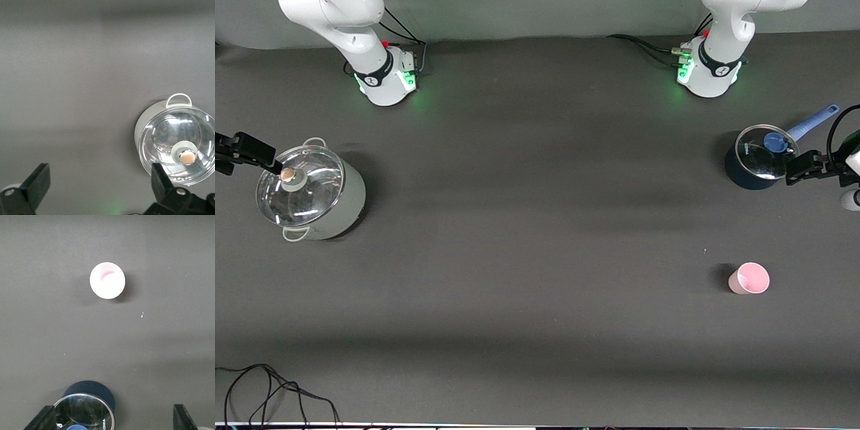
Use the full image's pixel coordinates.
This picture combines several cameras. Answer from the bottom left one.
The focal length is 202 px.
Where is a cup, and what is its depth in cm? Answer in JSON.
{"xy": [107, 280], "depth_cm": 47.7}
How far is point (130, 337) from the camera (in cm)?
54.8
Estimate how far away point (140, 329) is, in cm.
54.2
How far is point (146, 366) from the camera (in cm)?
57.0
